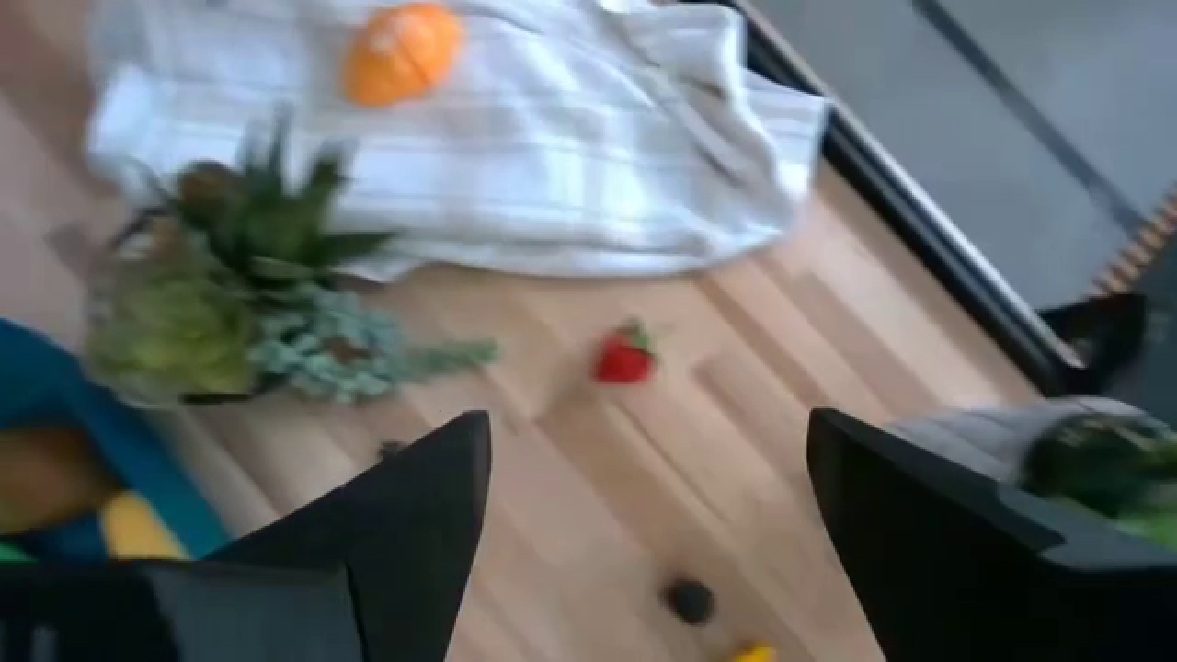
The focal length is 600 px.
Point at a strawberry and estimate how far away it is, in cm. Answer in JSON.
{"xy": [628, 357], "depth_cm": 34.1}
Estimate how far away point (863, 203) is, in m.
0.42
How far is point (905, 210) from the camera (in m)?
0.42
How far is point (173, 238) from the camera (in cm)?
26.9
